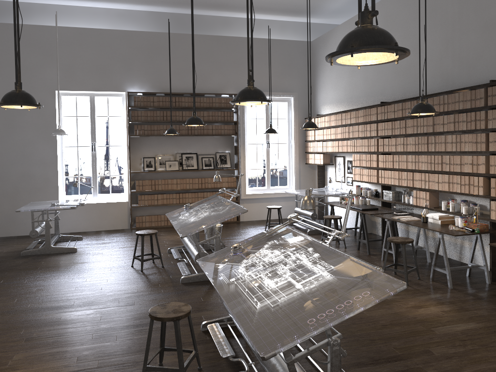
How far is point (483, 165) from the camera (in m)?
5.343
